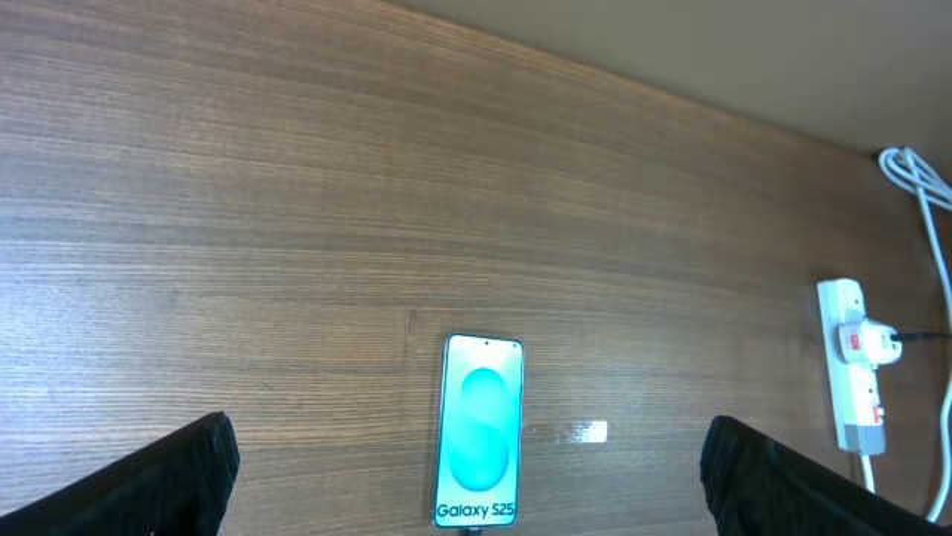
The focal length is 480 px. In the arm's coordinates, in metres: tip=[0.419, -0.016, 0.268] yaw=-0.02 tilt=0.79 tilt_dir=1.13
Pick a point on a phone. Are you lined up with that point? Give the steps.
Phone: pixel (481, 411)
Spot straight below the gripper: (325, 404)
Error right in the image: about 0.120 m
Error up in the image: about -0.006 m
Image right, in the arm's axes = (cos(yaw), sin(yaw)) = (cos(-0.02), sin(-0.02)) = (1.000, -0.020)
Image up, in the arm's axes = (-sin(yaw), cos(yaw)) = (0.020, 1.000)
Move = error right * image right + error up * image up = 0.120 * (1.000, -0.020) + (-0.006) * (0.020, 1.000) = (0.120, -0.008) m
New position = tip + move = (0.419, -0.016) + (0.120, -0.008) = (0.539, -0.024) m
Length of the move = sqrt(0.120^2 + (-0.008)^2) = 0.120 m
Lined up (within 0.02 m)? 0.120 >= 0.02, so no
